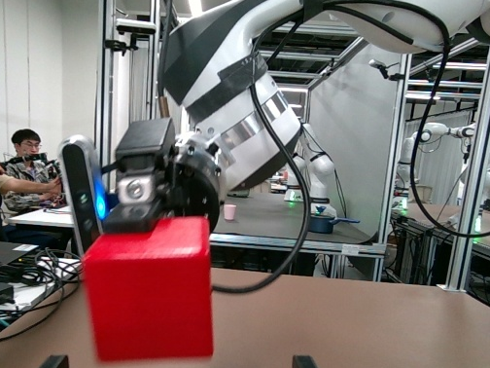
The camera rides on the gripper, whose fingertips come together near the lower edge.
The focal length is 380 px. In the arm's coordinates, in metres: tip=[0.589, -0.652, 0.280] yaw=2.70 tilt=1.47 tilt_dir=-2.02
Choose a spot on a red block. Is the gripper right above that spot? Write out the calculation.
Red block: pixel (149, 287)
Spot straight below the gripper: below the picture
Error right in the picture ≈ -0.024 m
Error up in the picture ≈ 0.064 m
Picture right, in the arm's axes = (cos(yaw), sin(yaw)) = (cos(2.70), sin(2.70)) = (-0.904, 0.427)
Picture up, in the arm's axes = (-sin(yaw), cos(yaw)) = (-0.427, -0.904)
Move = error right * picture right + error up * picture up = -0.024 * (-0.904, 0.427) + 0.064 * (-0.427, -0.904) = (-0.006, -0.068) m
New position = tip + move = (0.589, -0.652) + (-0.006, -0.068) = (0.583, -0.720) m
Distance to move = sqrt((-0.006)^2 + (-0.068)^2) = 0.068 m
Lined up (within 0.02 m)? 0.068 >= 0.02, so no
